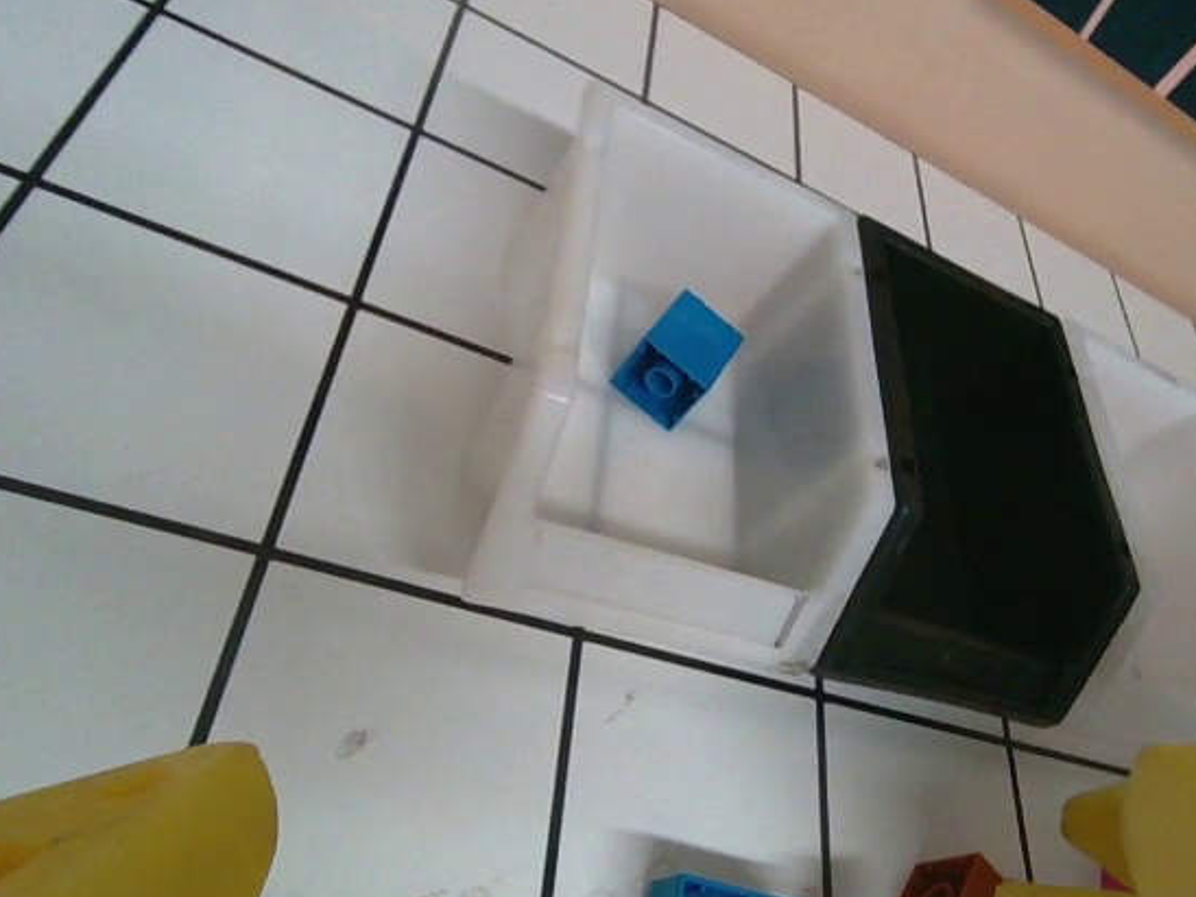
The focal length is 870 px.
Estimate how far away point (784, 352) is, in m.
0.356
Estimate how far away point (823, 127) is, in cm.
53.9
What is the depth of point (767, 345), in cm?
36.9
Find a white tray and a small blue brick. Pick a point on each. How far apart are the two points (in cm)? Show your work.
White tray: at (644, 489), depth ≈ 32.9 cm
Small blue brick: at (679, 359), depth ≈ 32.6 cm
Gap across the image ≈ 5.1 cm
Depth gap = 32.9 − 32.6 = 0.3 cm
Distance = √(gap across the image² + depth gap²) = √(5.1² + 0.3²) = 5.1 cm
